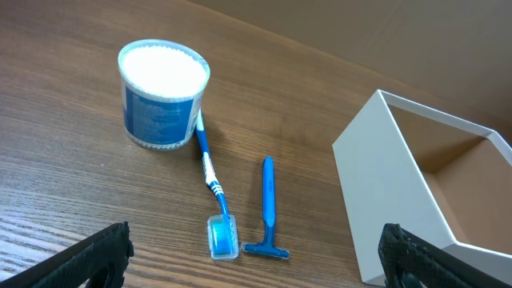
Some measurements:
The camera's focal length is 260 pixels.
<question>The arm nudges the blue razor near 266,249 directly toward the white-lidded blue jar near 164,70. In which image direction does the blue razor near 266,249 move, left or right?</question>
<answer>left</answer>
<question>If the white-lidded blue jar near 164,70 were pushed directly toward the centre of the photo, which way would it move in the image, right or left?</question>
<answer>right</answer>
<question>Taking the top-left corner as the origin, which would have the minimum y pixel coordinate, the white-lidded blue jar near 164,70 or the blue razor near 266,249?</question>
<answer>the white-lidded blue jar</answer>
